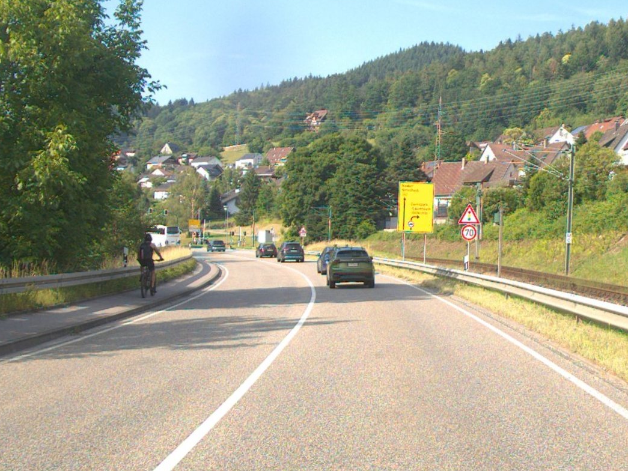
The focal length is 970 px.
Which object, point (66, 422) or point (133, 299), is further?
point (133, 299)

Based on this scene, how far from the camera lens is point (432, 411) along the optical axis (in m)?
8.71

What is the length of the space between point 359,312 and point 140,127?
1192 cm

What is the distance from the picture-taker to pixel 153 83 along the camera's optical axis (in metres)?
30.0

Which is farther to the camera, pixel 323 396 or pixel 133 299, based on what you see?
pixel 133 299

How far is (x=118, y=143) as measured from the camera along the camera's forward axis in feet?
99.8

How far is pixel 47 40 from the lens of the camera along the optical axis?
24533 mm

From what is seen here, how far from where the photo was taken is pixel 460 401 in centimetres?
917

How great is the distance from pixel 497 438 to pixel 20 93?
2144 cm

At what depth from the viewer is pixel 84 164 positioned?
27.4 meters

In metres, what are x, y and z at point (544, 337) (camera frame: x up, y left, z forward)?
(-1.54, -3.65, 15.15)

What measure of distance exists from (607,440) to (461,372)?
4091 millimetres

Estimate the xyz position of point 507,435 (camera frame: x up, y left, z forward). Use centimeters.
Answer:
(-152, -153, 759)

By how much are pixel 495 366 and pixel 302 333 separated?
5294 mm

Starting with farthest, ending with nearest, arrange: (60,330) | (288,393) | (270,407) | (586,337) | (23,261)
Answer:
(23,261) > (60,330) > (586,337) > (288,393) > (270,407)

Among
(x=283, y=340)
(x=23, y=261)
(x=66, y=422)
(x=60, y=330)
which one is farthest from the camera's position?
(x=23, y=261)

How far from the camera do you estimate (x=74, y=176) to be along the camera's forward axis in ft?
82.1

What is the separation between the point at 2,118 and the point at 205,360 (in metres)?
14.2

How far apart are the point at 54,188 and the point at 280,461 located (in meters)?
19.1

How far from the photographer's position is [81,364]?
12680 millimetres

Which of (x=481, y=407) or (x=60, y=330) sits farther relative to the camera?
(x=60, y=330)

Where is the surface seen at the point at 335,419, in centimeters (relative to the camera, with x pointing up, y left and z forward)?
(-150, -18, 830)

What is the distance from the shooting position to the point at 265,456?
693cm
